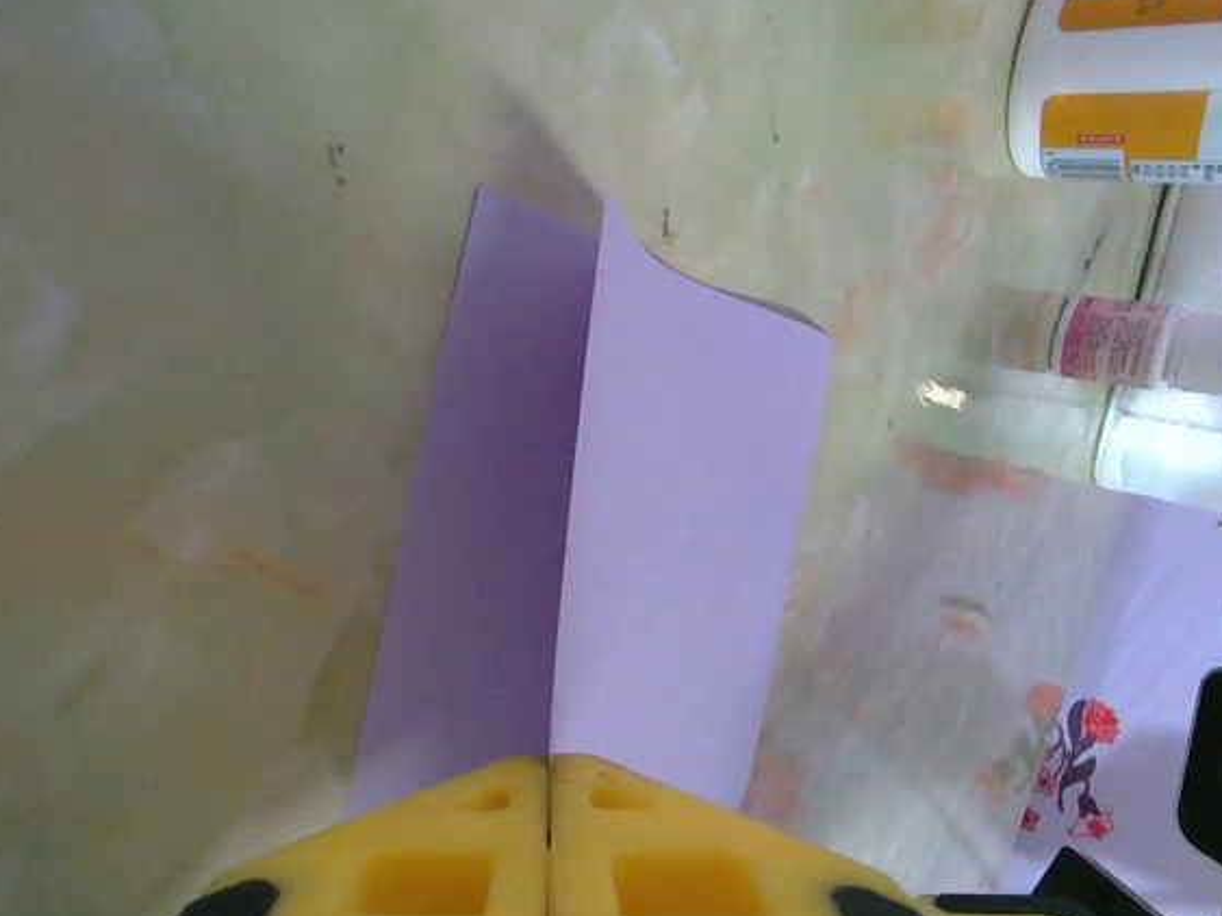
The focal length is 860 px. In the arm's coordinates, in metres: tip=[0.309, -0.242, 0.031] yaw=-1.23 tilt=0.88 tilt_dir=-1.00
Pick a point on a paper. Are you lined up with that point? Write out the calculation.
Paper: at (591, 584)
Spot straight below the gripper: (444, 685)
Gap right in the image ≈ 0.025 m
Gap up in the image ≈ 0.005 m
Image right, in the arm's axes = (cos(yaw), sin(yaw)) = (cos(-1.23), sin(-1.23)) = (0.334, -0.942)
Image up, in the arm's axes = (-sin(yaw), cos(yaw)) = (0.942, 0.334)
Move = gap right × image right + gap up × image up = 0.025 × (0.334, -0.942) + 0.005 × (0.942, 0.334) = (0.013, -0.022) m
New position = tip + move = (0.309, -0.242) + (0.013, -0.022) = (0.322, -0.264) m
Length of the move = √(0.013² + (-0.022)²) = 0.026 m
Lined up (within 0.02 m)? 0.026 ≥ 0.02, so no
